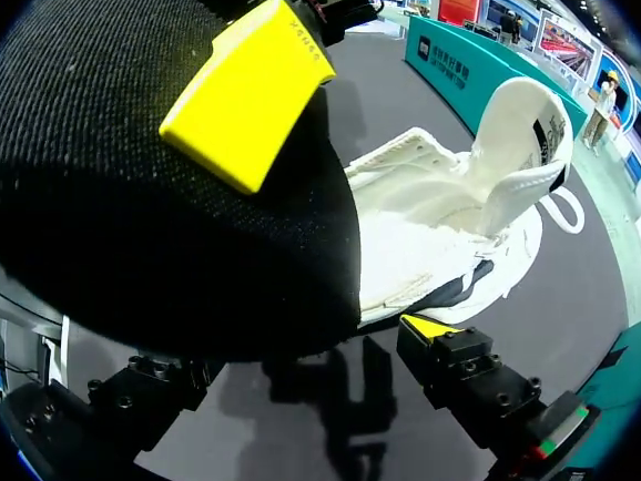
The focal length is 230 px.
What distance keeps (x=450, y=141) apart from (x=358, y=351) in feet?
0.99

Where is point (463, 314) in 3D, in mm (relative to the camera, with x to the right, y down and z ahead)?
(116, 60, 160)

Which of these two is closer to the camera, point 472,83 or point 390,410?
point 390,410

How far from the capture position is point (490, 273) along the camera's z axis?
137 millimetres

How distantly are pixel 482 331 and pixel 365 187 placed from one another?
168 mm

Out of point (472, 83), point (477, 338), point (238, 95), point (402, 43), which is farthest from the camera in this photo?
point (402, 43)

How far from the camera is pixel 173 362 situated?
6.1 centimetres

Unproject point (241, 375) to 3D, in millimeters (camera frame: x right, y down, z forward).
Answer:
(-63, 108, 159)

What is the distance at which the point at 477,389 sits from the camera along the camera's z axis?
47 mm

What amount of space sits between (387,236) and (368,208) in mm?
23

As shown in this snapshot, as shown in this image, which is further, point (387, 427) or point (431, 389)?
point (387, 427)

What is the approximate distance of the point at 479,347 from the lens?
0.208ft

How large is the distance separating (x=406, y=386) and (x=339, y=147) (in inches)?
10.38

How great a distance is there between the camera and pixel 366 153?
0.878 feet

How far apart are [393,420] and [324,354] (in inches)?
3.19

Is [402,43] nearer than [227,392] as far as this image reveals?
No

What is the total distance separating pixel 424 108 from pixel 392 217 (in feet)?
0.98

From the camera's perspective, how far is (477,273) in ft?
0.42

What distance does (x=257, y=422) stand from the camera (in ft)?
0.46

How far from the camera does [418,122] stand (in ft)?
0.99

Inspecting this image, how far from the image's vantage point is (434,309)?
0.505 feet

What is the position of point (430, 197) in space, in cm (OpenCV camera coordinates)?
(7.2, -2.8, 14.0)

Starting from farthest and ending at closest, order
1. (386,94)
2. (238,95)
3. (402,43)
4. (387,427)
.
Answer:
1. (402,43)
2. (386,94)
3. (387,427)
4. (238,95)
